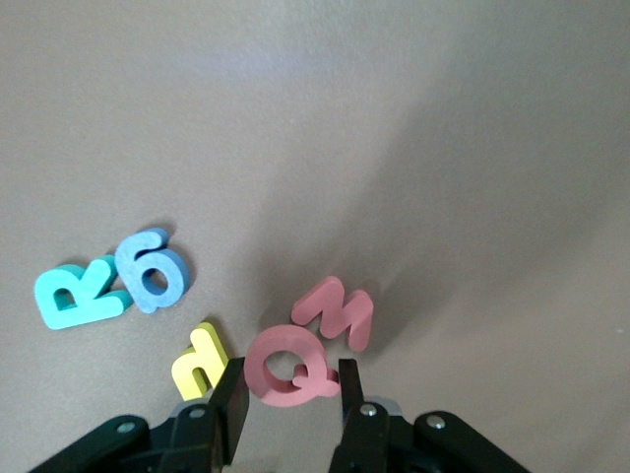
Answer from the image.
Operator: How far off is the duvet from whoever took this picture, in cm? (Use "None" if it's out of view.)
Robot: None
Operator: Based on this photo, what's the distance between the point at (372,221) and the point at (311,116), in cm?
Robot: 5 centimetres
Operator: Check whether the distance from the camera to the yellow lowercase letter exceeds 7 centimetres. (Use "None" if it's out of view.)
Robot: yes
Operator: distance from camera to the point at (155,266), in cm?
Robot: 15 centimetres
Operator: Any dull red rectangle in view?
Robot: no
